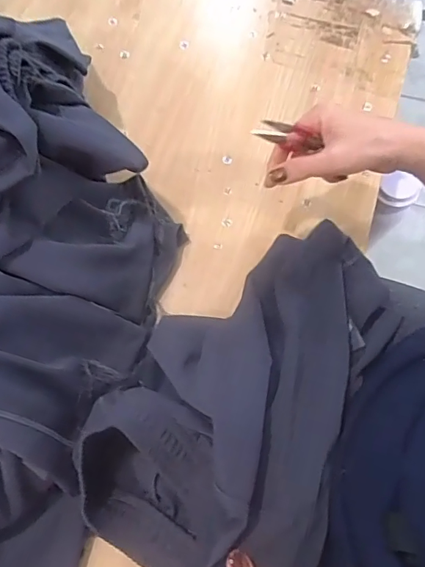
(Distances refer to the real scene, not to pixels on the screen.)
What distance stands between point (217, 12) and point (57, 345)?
49.3 centimetres

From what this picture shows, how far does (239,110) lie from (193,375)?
0.353 m

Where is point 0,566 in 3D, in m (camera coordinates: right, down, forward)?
(-0.182, 0.242, 0.368)

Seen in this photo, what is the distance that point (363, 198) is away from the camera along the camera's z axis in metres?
0.529

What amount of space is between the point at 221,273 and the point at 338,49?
0.338 meters

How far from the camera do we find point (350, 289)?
477 millimetres

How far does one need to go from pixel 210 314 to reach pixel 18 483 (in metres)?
0.236

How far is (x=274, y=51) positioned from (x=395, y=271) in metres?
0.922

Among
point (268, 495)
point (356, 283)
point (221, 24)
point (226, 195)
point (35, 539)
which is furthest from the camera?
point (221, 24)

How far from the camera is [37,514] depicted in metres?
0.390

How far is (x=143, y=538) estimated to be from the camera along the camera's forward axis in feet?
1.191

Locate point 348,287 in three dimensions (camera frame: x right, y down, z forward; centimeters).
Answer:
(13.5, 0.7, 47.6)

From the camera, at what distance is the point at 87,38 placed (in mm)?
613

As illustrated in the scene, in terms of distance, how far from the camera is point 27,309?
15.79 inches

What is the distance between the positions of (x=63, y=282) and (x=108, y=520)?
0.689ft

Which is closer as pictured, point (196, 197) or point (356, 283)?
point (356, 283)

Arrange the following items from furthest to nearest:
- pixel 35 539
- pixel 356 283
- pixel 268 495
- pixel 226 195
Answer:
1. pixel 226 195
2. pixel 356 283
3. pixel 35 539
4. pixel 268 495

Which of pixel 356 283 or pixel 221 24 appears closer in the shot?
pixel 356 283

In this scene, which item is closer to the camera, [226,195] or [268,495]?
[268,495]

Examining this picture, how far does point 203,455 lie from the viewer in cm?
35.8

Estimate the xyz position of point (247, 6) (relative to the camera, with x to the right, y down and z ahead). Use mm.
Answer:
(43, -363, 637)

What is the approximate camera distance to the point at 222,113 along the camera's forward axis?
0.580 meters

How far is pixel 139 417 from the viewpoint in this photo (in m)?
0.343
